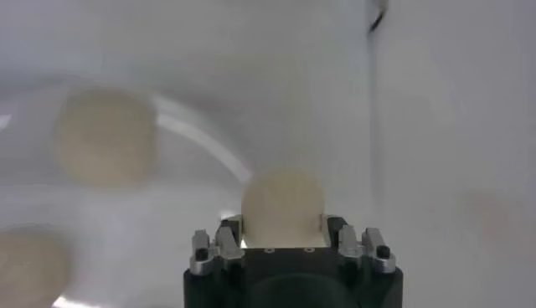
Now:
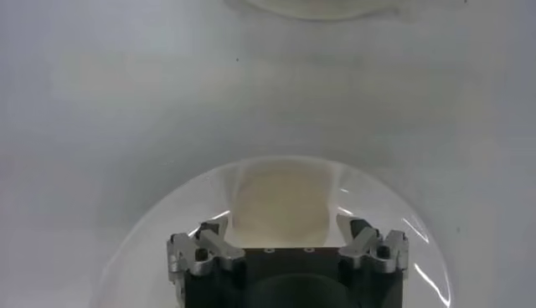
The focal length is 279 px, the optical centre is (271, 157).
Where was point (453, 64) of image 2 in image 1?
[272, 17]
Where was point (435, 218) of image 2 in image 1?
[265, 141]
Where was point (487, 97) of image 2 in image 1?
[301, 46]
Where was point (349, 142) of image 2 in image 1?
[183, 71]
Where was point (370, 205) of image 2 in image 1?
[203, 126]
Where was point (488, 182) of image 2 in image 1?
[307, 114]
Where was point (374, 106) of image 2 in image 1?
[206, 43]
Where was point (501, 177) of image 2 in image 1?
[316, 110]
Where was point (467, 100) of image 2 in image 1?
[286, 47]
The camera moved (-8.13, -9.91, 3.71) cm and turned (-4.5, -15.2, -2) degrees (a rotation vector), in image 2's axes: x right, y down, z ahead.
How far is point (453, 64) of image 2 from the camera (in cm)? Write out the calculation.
In image 1: (272, 17)
Lens distortion: small
Corrected for the turn = (272, 17) rotated by (4.5, 15.2, 2) degrees = (356, -17)
Disparity in x = 356 − 453 = -97 px
Pixels from centre = 356 − 271 = 85 px
Depth = (focal length × move right − pixels from centre × move ahead) / disparity = (279 × (-8.13) − 85 × 3.71) / (-97) = (-2268.27 − 315.35) / (-97) = -2583.62 / (-97) = 26.6 cm
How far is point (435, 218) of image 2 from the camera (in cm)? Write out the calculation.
In image 1: (265, 141)
Lens distortion: small
Corrected for the turn = (265, 141) rotated by (4.5, 15.2, 2) degrees = (342, 119)
Disparity in y = 119 − 218 = -99 px
Pixels from centre = 119 − 157 = -38 px
Depth = (focal length × move down − pixels from centre × move ahead) / disparity = (279 × (-9.91) − (-38) × 3.71) / (-99) = (-2764.89 − (-140.98)) / (-99) = -2623.91 / (-99) = 26.5 cm
